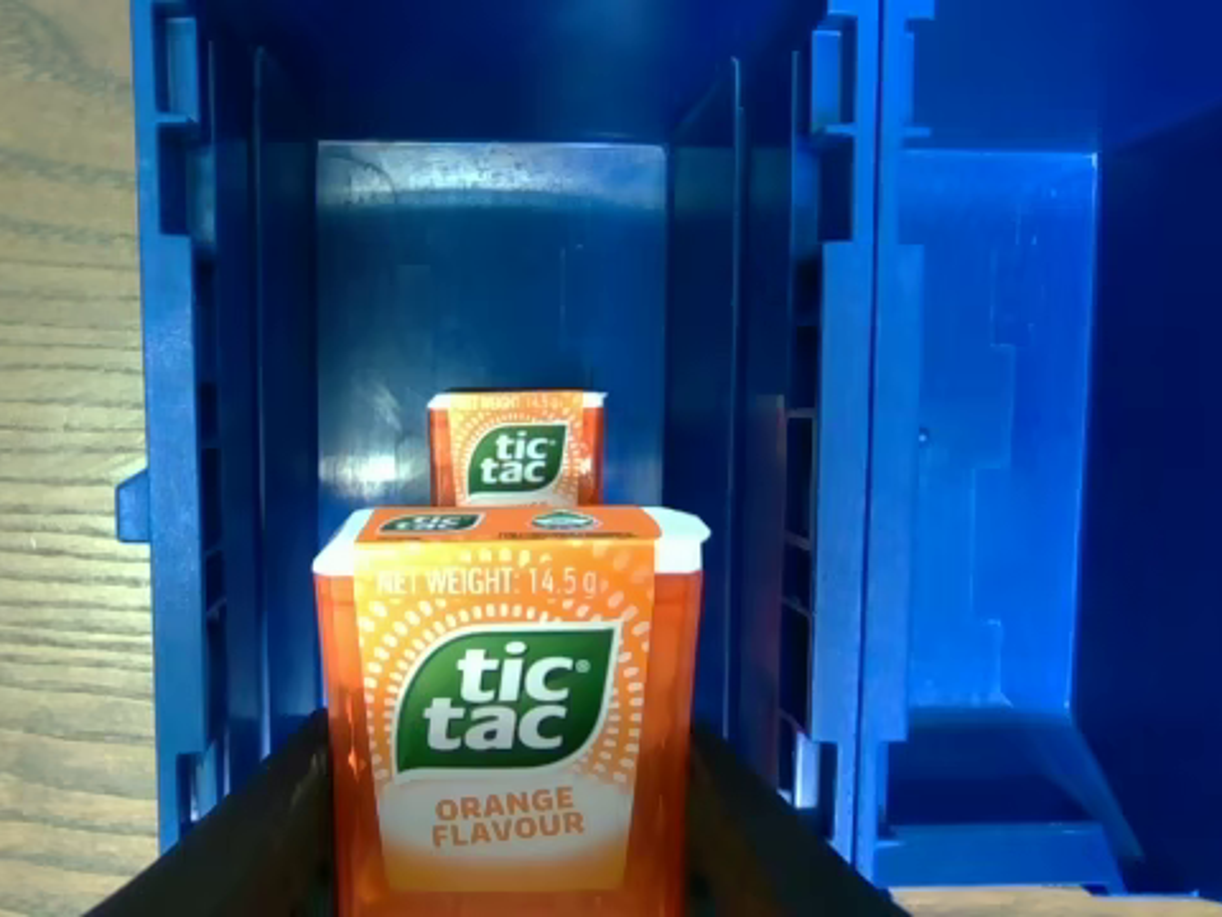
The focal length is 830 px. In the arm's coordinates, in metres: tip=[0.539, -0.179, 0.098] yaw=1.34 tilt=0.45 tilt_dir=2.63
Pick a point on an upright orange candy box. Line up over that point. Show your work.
Upright orange candy box: pixel (512, 727)
Where the gripper would land: (496, 766)
Error right in the picture ~ 0.001 m
Error up in the picture ~ 0.009 m
Picture right, in the arm's axes = (cos(yaw), sin(yaw)) = (cos(1.34), sin(1.34)) = (0.229, 0.973)
Picture up, in the arm's axes = (-sin(yaw), cos(yaw)) = (-0.973, 0.229)
Move = error right * picture right + error up * picture up = 0.001 * (0.229, 0.973) + 0.009 * (-0.973, 0.229) = (-0.009, 0.003) m
Goal = tip + move = (0.539, -0.179) + (-0.009, 0.003) = (0.530, -0.176) m
Distance to move = sqrt((-0.009)**2 + 0.003**2) = 0.009 m
Lined up before the move (within 0.02 m)? 0.009 < 0.02, so yes
